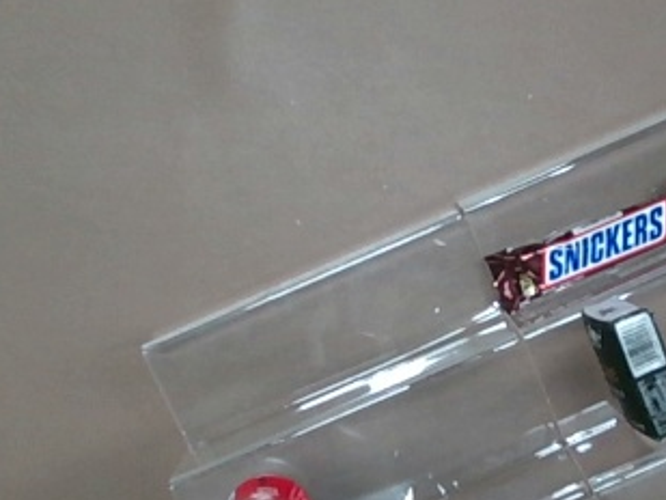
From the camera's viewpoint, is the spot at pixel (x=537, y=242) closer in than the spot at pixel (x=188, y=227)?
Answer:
yes
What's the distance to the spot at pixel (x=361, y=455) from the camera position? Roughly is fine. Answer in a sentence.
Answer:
As far as I can tell, the spot at pixel (x=361, y=455) is 0.58 m from the camera.
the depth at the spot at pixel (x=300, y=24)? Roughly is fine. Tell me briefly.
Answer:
The depth of the spot at pixel (x=300, y=24) is 0.58 m.
